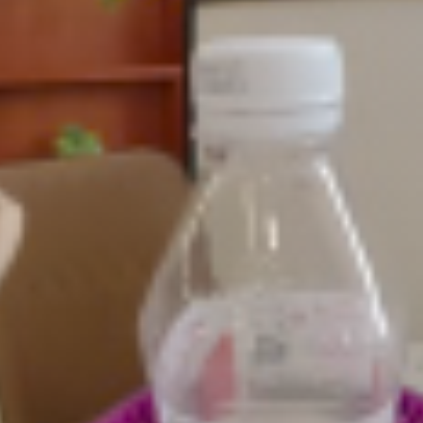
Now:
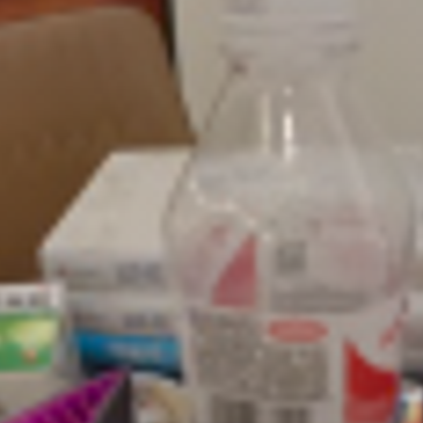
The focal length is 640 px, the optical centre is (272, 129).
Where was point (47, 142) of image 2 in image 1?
[76, 279]
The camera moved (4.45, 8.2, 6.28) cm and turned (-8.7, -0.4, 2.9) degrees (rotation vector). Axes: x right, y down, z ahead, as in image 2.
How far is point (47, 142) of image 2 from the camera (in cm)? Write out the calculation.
Match in image 1: (76, 279)
Lens distortion: too large to triangulate
Depth by eye ≈ 89.1 cm
